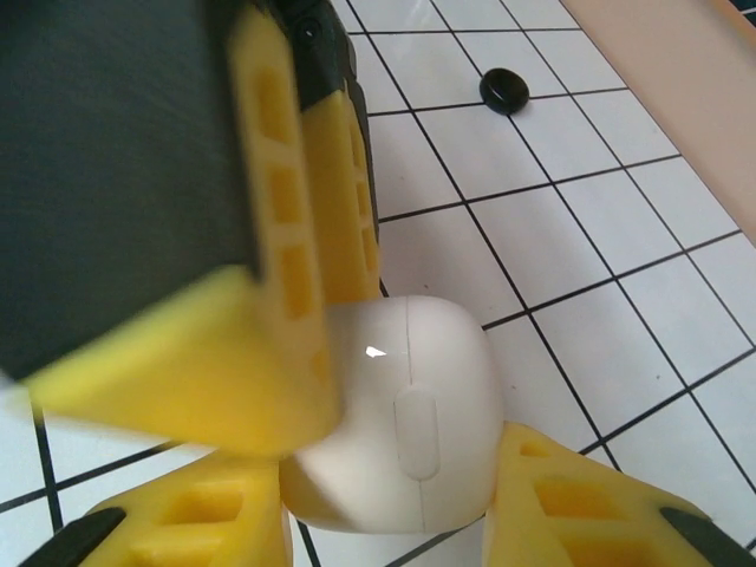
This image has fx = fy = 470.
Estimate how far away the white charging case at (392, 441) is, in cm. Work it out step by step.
Real span ≈ 4.2 cm
Opposite edges: (381, 532), (410, 298)
Apparent span = sqrt((410 - 381)^2 + (532 - 298)^2) = 236 px
Distance = focal length * real span / apparent span = 470 * 4.2 / 236 = 8.4 cm
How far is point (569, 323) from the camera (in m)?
0.35
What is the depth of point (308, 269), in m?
0.07
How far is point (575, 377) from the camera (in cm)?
32.7
